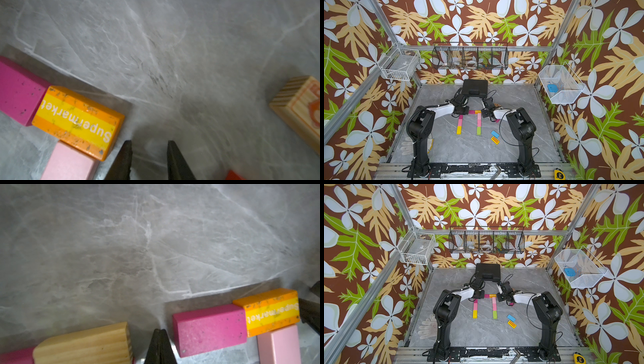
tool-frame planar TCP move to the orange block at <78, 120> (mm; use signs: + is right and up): [-50, 20]
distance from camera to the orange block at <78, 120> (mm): 90
